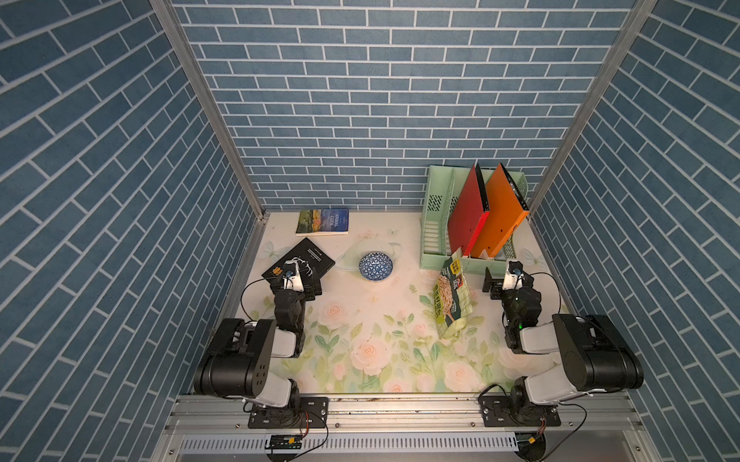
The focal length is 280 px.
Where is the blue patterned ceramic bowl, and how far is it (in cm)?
(375, 266), 103.5 cm
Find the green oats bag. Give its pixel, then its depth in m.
(453, 307), 0.810 m
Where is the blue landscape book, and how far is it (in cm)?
(312, 222), 117.9 cm
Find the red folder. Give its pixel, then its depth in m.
(471, 208), 0.813 m
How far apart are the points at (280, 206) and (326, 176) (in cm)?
28.2
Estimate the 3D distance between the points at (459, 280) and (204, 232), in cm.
79.0
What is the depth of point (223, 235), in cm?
99.1
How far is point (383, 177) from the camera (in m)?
1.131
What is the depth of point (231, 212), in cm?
105.8
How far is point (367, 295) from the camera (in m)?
0.967
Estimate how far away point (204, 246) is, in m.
0.887
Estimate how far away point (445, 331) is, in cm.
83.8
